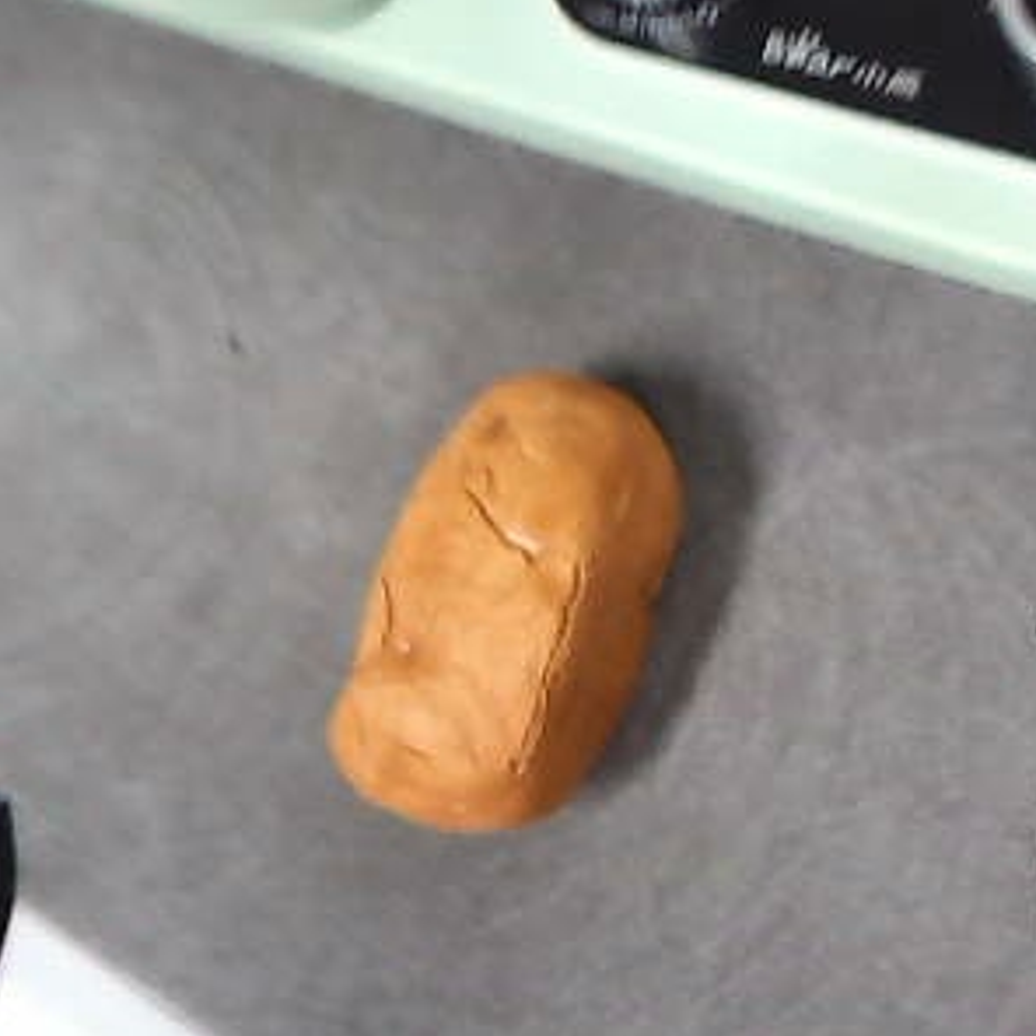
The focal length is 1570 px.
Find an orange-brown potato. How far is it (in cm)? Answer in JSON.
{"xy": [530, 554], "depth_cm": 29.1}
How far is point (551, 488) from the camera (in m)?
0.29
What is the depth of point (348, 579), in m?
0.36
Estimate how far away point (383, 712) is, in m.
0.29
